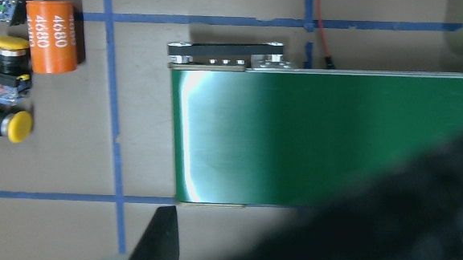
Scanning this photo from top to bottom, which of the yellow-capped button at (20, 123) or the orange cylinder at (51, 21) do you reach last?
=> the yellow-capped button
If detections are sorted by top-left-origin y in descending order, which comes first, the yellow-capped button at (20, 123) or the orange cylinder at (51, 21)?
=> the yellow-capped button
Sliding the camera sideways to centre the orange cylinder at (51, 21), which way should it move, right or left?
=> left
